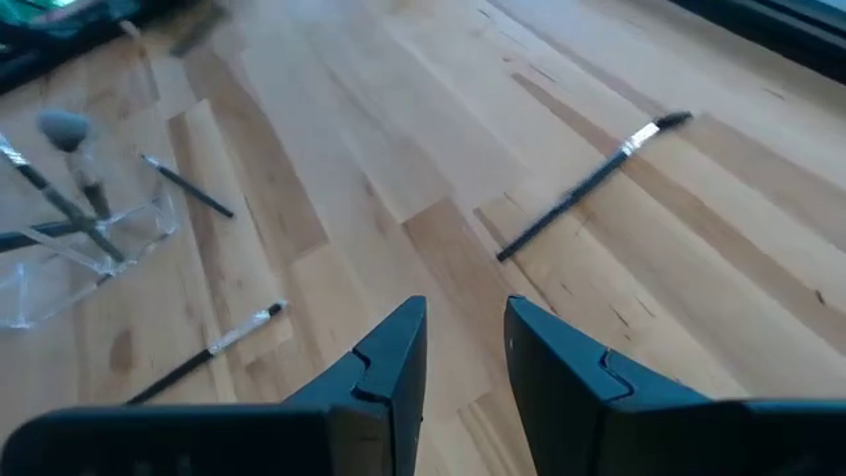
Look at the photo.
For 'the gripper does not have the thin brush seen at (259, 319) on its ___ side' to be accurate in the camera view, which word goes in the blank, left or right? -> right
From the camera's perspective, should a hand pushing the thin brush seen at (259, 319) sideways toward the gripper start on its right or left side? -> left
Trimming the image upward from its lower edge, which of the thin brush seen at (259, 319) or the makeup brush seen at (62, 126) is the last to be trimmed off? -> the makeup brush
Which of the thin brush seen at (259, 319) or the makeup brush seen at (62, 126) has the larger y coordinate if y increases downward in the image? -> the thin brush
